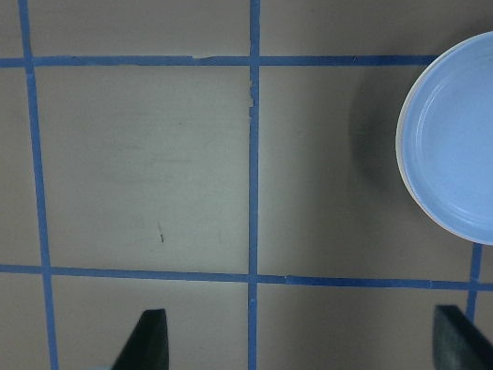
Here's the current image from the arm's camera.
[request] How big is the gap between the gripper tips and the blue plate near 479,131? Round it.
[reply] 14 inches.
